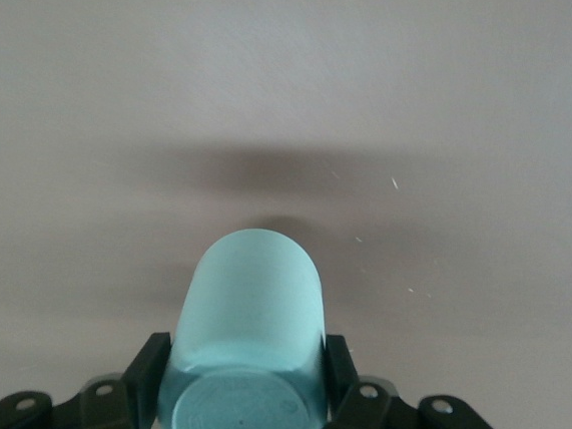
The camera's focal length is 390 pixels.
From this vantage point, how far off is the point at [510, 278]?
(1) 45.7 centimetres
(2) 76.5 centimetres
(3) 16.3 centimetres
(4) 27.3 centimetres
(4) 27.3 centimetres
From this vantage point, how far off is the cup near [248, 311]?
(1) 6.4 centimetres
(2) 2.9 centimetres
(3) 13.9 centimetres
(3) 13.9 centimetres
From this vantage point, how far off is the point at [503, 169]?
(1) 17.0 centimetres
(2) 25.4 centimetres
(2) 25.4 centimetres
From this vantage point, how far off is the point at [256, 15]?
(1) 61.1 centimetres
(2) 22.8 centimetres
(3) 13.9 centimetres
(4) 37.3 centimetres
(2) 22.8 centimetres
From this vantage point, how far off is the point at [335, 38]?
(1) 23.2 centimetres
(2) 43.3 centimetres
(1) 23.2 centimetres
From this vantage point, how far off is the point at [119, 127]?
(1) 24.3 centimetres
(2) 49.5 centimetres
(1) 24.3 centimetres
